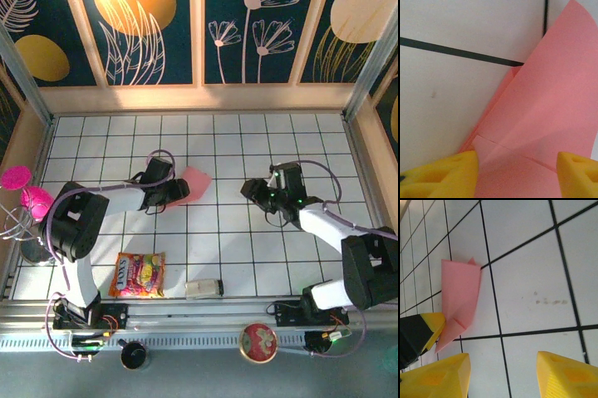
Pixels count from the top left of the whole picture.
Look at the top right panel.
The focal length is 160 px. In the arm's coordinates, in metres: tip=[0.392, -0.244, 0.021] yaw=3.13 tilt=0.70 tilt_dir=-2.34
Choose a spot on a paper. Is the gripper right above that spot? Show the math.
Paper: at (560, 99)
Spot straight below the gripper: (509, 155)
Error right in the picture ≈ 0.043 m
Error up in the picture ≈ 0.035 m
Picture right, in the arm's axes = (cos(yaw), sin(yaw)) = (cos(3.13), sin(3.13)) = (-1.000, 0.012)
Picture up, in the arm's axes = (-sin(yaw), cos(yaw)) = (-0.012, -1.000)
Move = error right × picture right + error up × picture up = 0.043 × (-1.000, 0.012) + 0.035 × (-0.012, -1.000) = (-0.043, -0.034) m
Target = tip + move = (0.392, -0.244) + (-0.043, -0.034) = (0.349, -0.278) m
Length of the move = √((-0.043)² + (-0.034)²) = 0.055 m
Lined up (within 0.02 m)? 0.055 ≥ 0.02, so no
